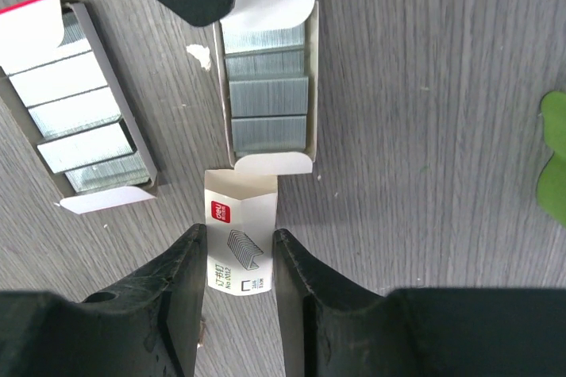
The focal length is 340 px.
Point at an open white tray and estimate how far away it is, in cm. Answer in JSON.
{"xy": [267, 83], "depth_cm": 11.2}
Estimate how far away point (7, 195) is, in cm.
15.6
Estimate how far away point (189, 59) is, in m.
0.123
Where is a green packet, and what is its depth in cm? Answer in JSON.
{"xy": [564, 163], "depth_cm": 13.0}
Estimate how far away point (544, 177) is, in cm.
13.8
